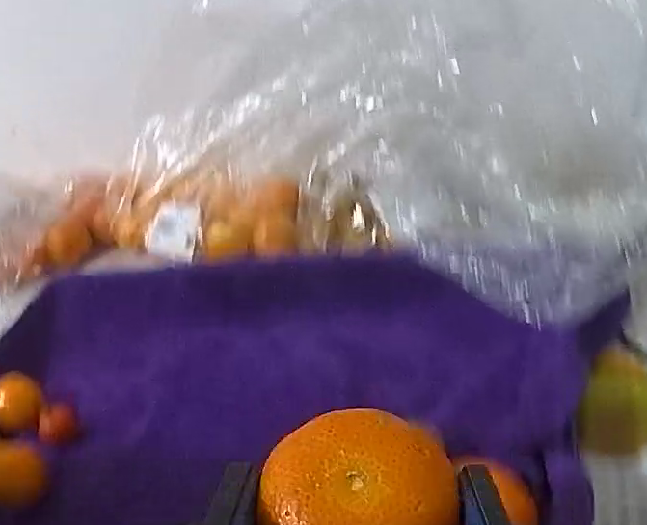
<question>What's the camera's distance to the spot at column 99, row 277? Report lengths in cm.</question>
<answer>Approximately 37.4 cm.</answer>
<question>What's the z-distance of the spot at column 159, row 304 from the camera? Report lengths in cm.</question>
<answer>Approximately 35.9 cm.</answer>
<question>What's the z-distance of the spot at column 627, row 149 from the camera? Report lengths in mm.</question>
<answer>Approximately 247 mm.</answer>
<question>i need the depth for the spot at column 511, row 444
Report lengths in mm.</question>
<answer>Approximately 211 mm.</answer>
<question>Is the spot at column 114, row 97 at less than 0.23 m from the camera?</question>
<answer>No.</answer>
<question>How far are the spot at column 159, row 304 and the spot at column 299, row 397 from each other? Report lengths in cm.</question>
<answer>Approximately 12.6 cm.</answer>
